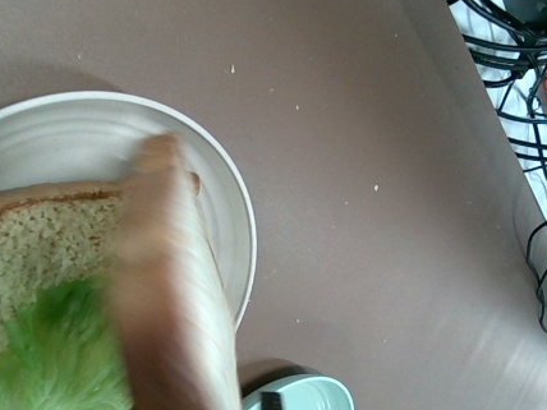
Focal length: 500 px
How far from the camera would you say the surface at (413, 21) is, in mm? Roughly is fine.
391 millimeters
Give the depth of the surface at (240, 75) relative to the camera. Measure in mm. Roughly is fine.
294 millimeters
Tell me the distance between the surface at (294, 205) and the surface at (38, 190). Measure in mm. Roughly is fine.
185 millimeters
